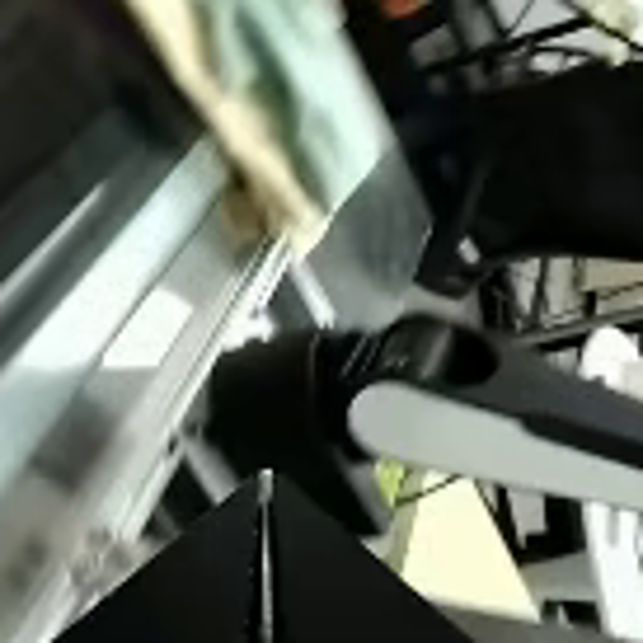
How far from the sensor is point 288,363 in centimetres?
65.9

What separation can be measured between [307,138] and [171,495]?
34.7cm

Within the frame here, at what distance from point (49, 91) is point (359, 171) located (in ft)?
1.23

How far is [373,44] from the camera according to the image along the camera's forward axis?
6.615 ft

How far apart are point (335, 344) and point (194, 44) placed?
9.66 inches

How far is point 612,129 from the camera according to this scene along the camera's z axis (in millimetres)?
1778

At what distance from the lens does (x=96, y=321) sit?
0.63m

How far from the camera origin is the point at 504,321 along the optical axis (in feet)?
12.02

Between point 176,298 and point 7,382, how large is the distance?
0.18m

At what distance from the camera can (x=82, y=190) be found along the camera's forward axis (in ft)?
2.17

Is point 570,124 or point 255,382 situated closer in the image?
point 255,382

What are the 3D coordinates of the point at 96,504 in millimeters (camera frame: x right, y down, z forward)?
(-117, 95, 580)

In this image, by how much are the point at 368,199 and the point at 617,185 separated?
34.82 inches

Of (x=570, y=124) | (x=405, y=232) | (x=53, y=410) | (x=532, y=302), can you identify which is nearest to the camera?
(x=53, y=410)

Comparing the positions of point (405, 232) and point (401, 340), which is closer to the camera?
point (401, 340)

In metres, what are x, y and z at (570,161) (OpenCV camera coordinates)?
(0.397, -0.255, 1.832)

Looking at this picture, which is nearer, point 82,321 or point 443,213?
point 82,321

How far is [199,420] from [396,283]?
44.3 centimetres

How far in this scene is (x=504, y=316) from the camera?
367.3cm

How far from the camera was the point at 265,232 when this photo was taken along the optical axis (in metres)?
0.85

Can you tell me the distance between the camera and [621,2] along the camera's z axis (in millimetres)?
2695

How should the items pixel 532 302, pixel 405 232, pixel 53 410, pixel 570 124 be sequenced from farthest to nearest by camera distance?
1. pixel 532 302
2. pixel 570 124
3. pixel 405 232
4. pixel 53 410

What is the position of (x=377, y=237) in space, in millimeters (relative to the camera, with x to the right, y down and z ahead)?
(52, -78, 1049)
